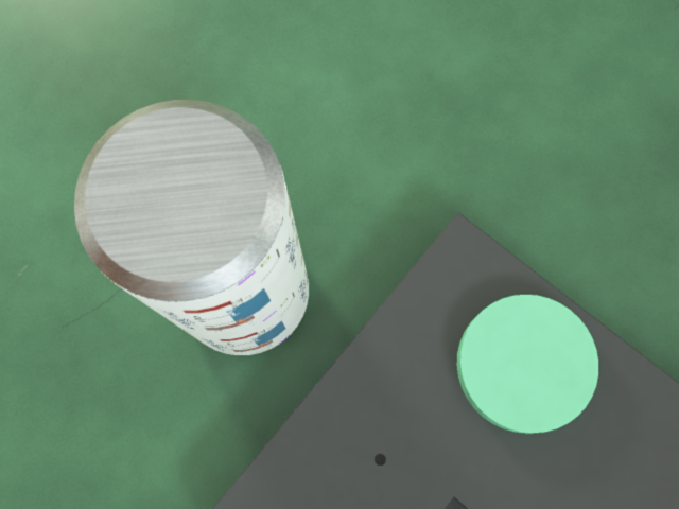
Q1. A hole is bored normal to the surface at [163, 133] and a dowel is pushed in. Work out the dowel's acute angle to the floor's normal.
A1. 0°

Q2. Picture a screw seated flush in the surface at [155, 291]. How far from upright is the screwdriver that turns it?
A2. 45°

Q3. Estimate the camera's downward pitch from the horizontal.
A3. 77°

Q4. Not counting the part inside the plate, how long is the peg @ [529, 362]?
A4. 1.0cm

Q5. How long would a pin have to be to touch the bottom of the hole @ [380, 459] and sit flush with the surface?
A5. 0.4cm

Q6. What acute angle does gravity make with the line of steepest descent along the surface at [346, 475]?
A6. 90°

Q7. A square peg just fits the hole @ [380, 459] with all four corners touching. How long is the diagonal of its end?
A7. 0.4cm

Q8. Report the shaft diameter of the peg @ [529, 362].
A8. 4.9cm

